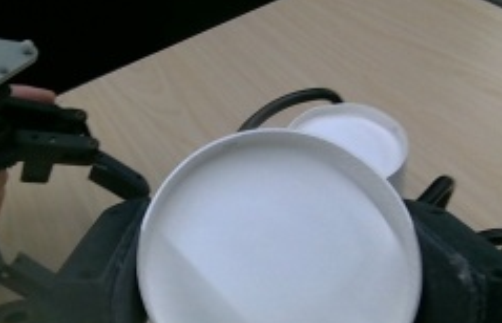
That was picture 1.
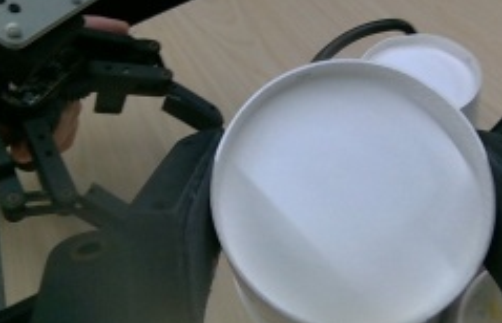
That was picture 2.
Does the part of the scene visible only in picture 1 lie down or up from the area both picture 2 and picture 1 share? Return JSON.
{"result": "up"}
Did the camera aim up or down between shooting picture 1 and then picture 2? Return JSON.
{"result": "down"}
